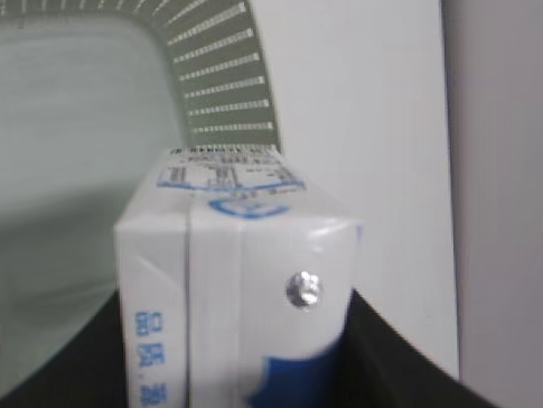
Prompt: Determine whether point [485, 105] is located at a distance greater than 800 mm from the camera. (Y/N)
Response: N

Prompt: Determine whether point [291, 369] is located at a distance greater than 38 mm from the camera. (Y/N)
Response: Y

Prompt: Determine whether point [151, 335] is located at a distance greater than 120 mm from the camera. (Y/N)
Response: N

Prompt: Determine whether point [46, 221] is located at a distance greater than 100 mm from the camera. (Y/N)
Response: Y

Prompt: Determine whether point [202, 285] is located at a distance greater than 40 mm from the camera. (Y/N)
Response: Y

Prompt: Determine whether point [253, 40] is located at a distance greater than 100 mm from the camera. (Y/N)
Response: Y

